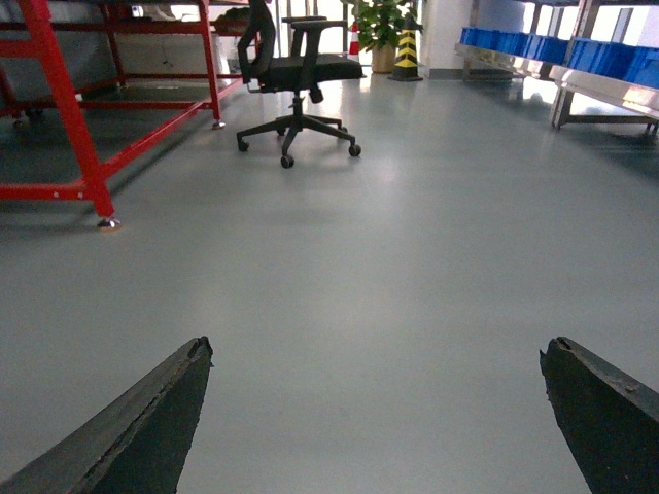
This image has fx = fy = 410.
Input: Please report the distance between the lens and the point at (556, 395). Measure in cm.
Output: About 9.3 cm
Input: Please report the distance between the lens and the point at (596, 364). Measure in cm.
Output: About 8.4 cm
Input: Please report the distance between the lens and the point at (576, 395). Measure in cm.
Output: About 8.6 cm
